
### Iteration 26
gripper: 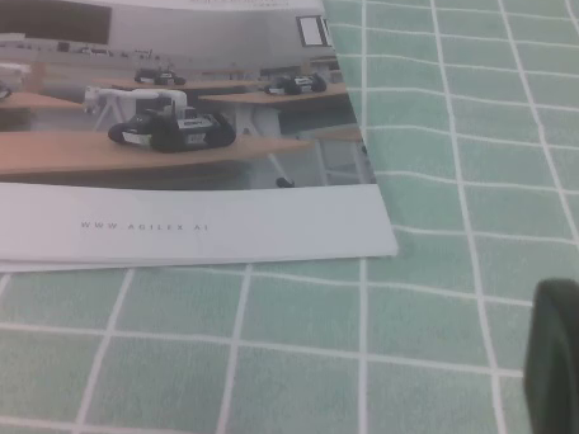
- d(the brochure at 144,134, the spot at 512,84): 21.2 cm
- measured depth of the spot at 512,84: 44.0 cm
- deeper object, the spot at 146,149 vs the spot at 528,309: the spot at 146,149
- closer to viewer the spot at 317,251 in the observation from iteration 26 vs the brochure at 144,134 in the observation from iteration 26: the spot at 317,251 in the observation from iteration 26

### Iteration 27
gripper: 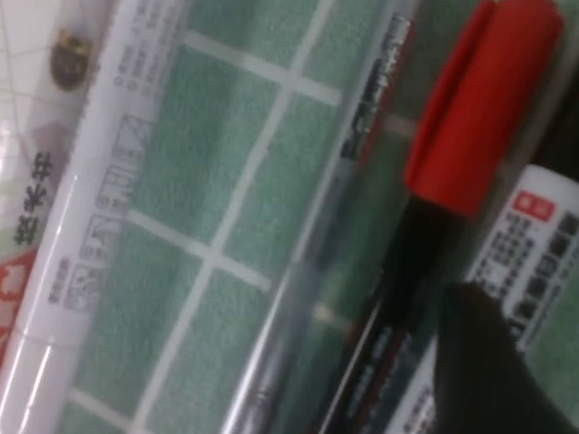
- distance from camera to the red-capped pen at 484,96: 13.6 cm

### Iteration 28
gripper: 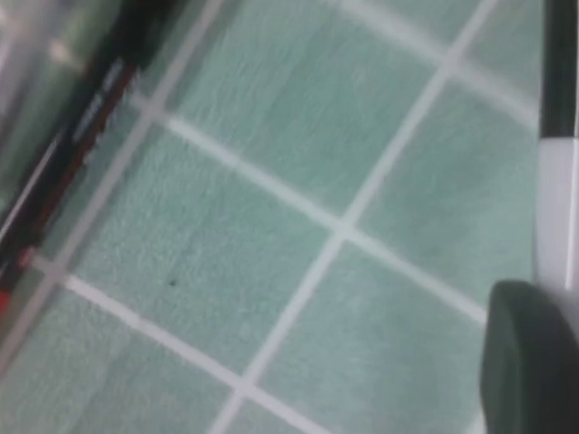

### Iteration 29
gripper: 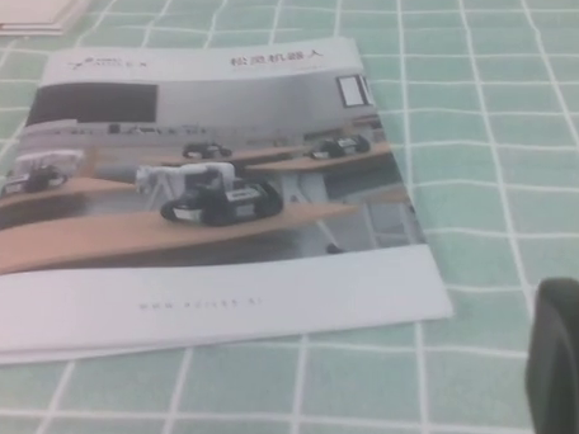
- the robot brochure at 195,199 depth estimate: 39.7 cm
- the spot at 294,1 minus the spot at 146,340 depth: 27.8 cm
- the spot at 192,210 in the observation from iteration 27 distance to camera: 16.3 cm
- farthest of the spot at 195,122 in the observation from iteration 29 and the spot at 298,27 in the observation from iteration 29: the spot at 298,27 in the observation from iteration 29
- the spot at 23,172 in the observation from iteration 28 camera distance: 15.8 cm
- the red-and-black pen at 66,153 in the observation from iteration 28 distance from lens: 15.2 cm
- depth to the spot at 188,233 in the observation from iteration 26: 32.8 cm
